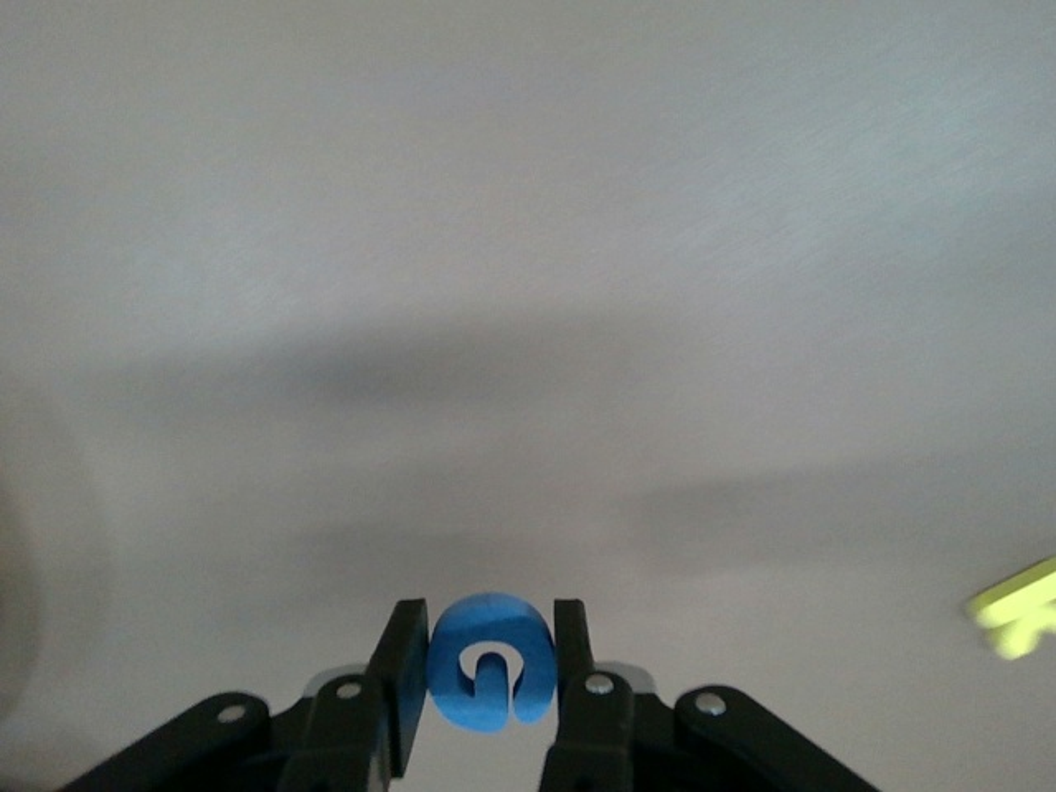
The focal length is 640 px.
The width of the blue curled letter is 1.2 inches.
